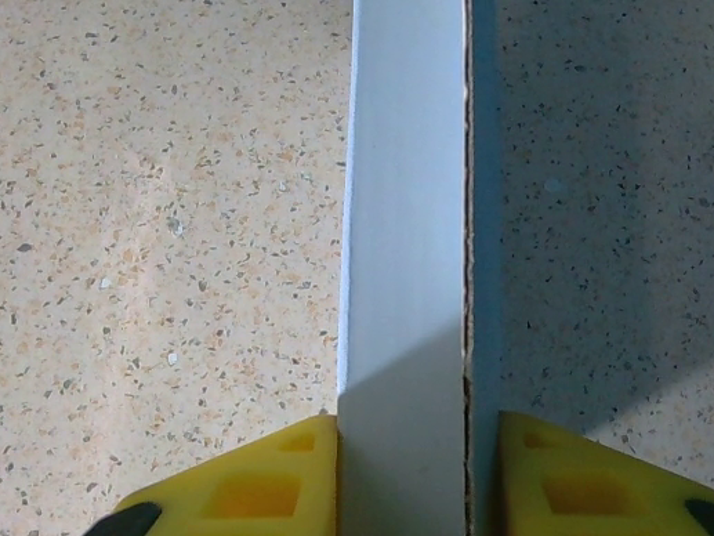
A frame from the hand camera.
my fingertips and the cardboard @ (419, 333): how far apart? 24 mm
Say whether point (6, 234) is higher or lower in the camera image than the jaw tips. higher
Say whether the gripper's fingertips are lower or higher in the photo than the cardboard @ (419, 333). lower
